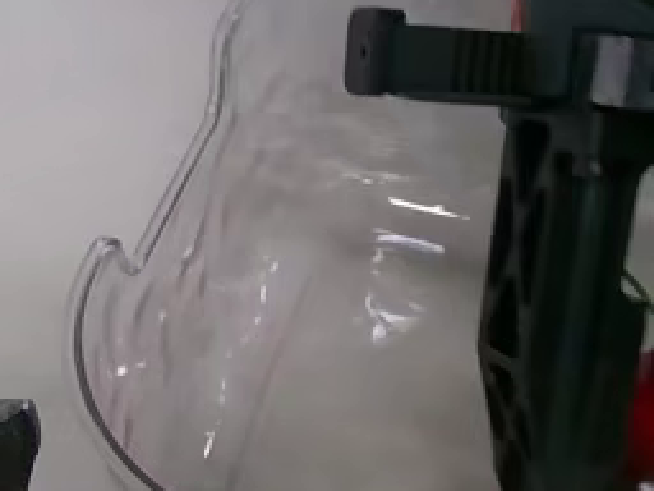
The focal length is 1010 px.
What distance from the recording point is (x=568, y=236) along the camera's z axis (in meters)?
0.139

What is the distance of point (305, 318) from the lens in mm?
248

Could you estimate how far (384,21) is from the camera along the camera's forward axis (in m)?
0.141

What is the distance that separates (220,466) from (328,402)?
30mm

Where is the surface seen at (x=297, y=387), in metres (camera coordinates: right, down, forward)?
(-0.007, 0.034, 0.234)

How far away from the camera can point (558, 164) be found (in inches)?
5.52

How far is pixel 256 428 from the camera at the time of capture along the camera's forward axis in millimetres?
226

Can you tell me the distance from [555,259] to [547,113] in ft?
0.065

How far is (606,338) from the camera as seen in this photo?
0.470ft

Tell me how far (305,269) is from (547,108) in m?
0.125

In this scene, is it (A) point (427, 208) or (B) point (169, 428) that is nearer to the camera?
(B) point (169, 428)

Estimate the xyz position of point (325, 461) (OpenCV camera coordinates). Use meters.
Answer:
(0.000, 0.049, 0.222)

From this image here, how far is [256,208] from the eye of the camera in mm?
266

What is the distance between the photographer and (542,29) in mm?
140

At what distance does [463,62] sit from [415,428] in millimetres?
112

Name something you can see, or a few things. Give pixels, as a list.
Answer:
- clear bowl [236,257]
